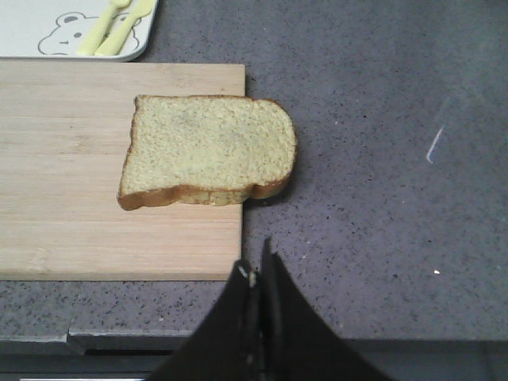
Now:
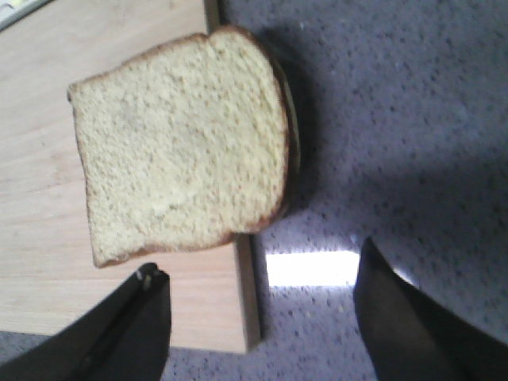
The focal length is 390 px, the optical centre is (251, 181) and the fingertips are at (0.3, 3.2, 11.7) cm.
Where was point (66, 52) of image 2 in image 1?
[125, 87]
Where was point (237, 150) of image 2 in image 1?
[265, 147]
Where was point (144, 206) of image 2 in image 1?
[185, 164]
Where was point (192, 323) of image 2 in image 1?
[192, 252]
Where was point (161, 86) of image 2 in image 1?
[218, 111]
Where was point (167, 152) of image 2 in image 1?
[214, 139]
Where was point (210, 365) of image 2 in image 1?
[184, 302]
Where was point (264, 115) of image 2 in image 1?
[284, 137]
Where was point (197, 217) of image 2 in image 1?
[229, 174]
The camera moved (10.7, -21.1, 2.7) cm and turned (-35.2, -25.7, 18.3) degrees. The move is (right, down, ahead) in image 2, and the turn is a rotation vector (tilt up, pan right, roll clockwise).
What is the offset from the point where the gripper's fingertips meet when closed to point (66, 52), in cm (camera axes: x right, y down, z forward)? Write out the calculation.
In image 1: (125, 87)
Lens distortion: small
With the camera's turn undone = (125, 87) rotated by (35.2, 25.7, -18.3) degrees = (216, -199)
Shift in y = -199 - 52 = -251 px
Pixels from centre = -199 - 181 = -380 px
Depth = (focal length * move down - pixels from centre * move ahead) / shift = (390 * (-21.1) - (-380) * 2.7) / (-251) = (-8229 - (-1026)) / (-251) = -7203 / (-251) = 28.7 cm
Right of the camera = (x - centre x) * depth / focal length = (66 - 251) * 28.7 / 390 = -13.6 cm
Down from the camera = (y - centre y) * depth / focal length = (52 - 181) * 28.7 / 390 = -9.5 cm
From the fingertips = (right, down, depth) - fingertips = (-13.6, -9.5, 28.7) - (0.3, 3.2, 11.7) = (-13.9, -12.7, 17.0) cm
Between the fingers? no
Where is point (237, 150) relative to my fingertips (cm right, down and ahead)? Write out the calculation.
In image 1: (265, 147)
Lens distortion: small
With the camera's turn undone = (265, 147) rotated by (35.2, 25.7, -18.3) degrees = (427, -221)
Shift in y = -221 - 150 = -371 px
Pixels from centre = -221 - 181 = -402 px
Depth = (focal length * move down - pixels from centre * move ahead) / shift = (390 * (-21.1) - (-402) * 2.7) / (-371) = (-8229 - (-1085.4)) / (-371) = -7143.6 / (-371) = 19.3 cm
Right of the camera = (x - centre x) * depth / focal length = (237 - 251) * 19.3 / 390 = -0.7 cm
Down from the camera = (y - centre y) * depth / focal length = (150 - 181) * 19.3 / 390 = -1.5 cm
From the fingertips = (right, down, depth) - fingertips = (-0.7, -1.5, 19.3) - (0.3, 3.2, 11.7) = (-1.0, -4.7, 7.6) cm
Between the fingers? no
